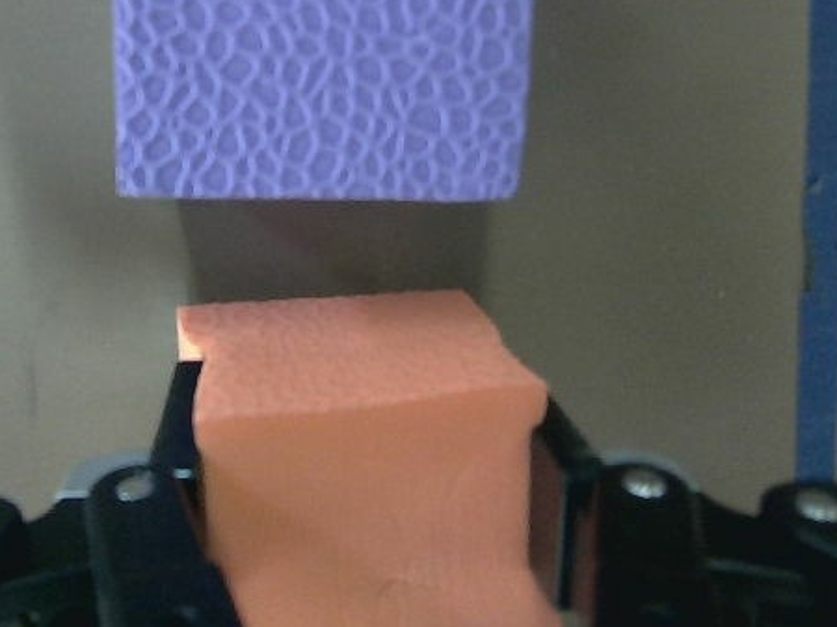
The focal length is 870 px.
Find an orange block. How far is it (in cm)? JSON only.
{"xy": [363, 425], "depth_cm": 12.1}
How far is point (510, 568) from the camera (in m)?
0.126
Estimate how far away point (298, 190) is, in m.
0.114
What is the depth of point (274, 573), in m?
0.123
